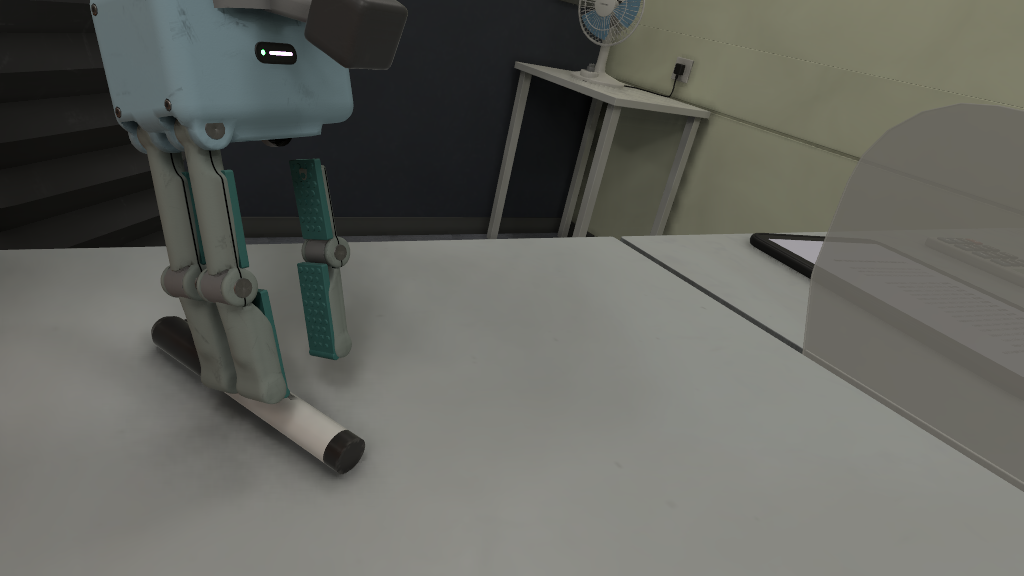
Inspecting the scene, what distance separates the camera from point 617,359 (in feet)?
1.36

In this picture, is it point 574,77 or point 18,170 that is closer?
point 18,170

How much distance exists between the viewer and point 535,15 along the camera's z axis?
7.883 feet

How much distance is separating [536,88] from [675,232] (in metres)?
0.83

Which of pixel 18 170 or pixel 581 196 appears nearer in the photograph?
pixel 18 170

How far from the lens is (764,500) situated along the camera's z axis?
0.31 meters

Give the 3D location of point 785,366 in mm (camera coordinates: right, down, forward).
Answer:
(205, 59, 458)

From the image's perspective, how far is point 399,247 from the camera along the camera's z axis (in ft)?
1.66

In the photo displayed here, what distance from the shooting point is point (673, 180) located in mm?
2334

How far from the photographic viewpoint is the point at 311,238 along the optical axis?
0.29 m

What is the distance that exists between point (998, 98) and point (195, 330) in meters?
1.93

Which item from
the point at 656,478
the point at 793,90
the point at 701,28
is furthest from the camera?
the point at 701,28

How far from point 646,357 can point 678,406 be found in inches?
2.17

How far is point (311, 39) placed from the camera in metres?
0.21

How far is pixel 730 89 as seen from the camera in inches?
85.67

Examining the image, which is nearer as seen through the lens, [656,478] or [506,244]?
[656,478]

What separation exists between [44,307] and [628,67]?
2549 mm

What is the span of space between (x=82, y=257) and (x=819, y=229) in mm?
1998

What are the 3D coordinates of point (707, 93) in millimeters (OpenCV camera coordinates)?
(722, -718, 2258)

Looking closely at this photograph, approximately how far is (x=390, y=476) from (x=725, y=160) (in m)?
2.18

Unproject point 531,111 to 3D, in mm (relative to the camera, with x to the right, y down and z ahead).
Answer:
(83, -750, 2598)

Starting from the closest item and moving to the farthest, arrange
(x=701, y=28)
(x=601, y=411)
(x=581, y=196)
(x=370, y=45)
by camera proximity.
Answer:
1. (x=370, y=45)
2. (x=601, y=411)
3. (x=701, y=28)
4. (x=581, y=196)

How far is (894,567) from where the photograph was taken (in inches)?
11.36
